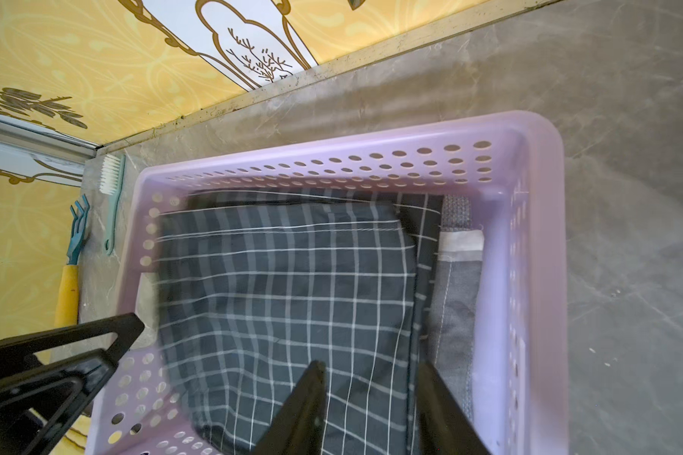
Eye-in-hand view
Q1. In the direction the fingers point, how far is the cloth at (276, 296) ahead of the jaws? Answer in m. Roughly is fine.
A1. Approx. 0.10 meters

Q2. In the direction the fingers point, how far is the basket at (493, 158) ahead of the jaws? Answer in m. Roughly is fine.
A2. Approx. 0.08 meters

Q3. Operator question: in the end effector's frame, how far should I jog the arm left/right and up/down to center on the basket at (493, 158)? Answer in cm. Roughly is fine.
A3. 7 centimeters right; 6 centimeters up

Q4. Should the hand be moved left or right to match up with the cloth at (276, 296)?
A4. Left

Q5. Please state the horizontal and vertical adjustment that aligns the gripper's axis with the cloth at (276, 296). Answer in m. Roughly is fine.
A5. 0.07 meters left; 0.05 meters down

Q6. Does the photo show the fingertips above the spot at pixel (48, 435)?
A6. Yes

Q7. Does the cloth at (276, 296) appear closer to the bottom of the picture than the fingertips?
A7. No

